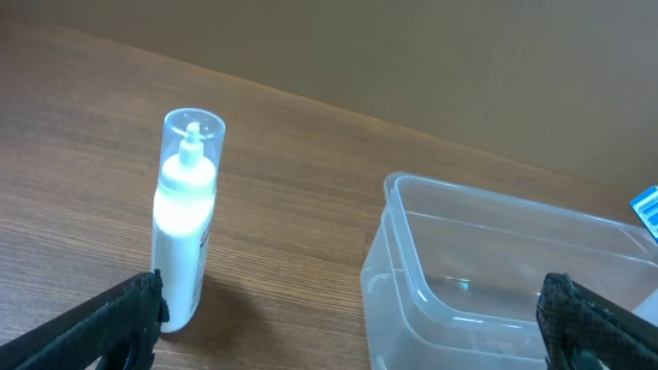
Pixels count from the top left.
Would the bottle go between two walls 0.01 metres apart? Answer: no
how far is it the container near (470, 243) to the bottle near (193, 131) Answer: 0.253 metres
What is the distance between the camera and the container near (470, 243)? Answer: 0.345 metres
